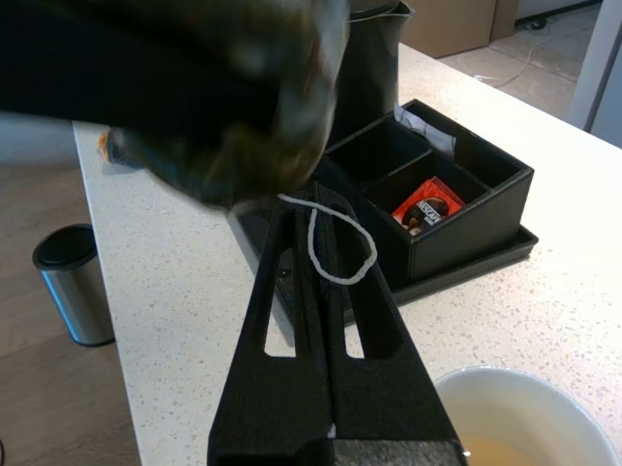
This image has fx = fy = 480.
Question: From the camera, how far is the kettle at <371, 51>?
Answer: ~18.9 in.

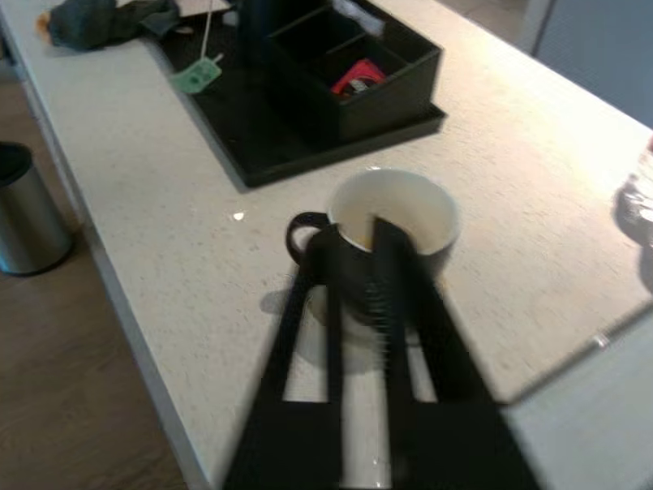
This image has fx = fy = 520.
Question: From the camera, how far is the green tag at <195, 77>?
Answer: ~24.6 in.

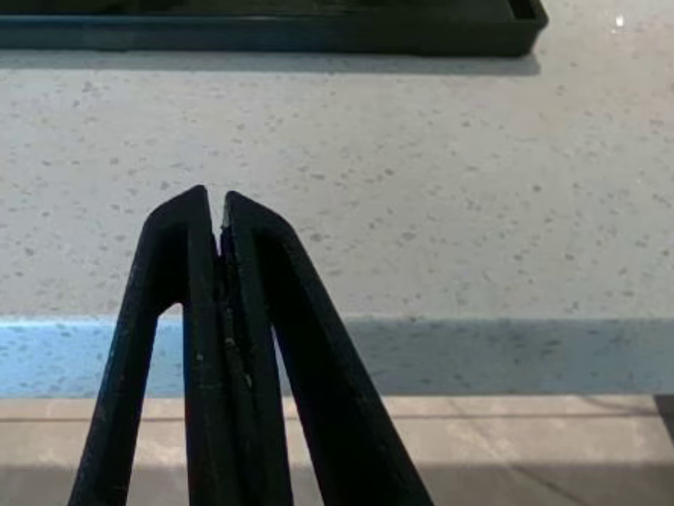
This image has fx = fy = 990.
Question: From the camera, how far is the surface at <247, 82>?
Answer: ~16.3 in.

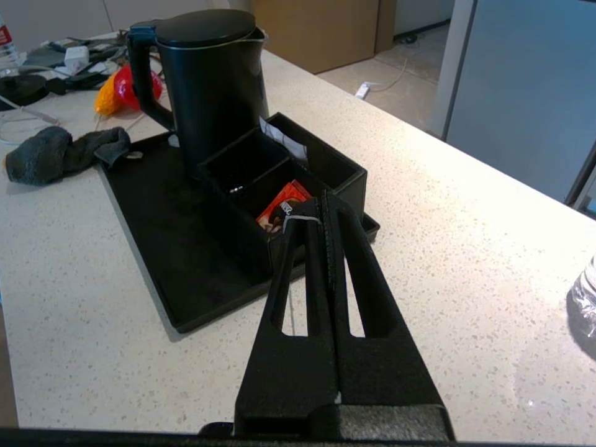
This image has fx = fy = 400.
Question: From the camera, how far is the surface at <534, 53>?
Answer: ~51.3 in.

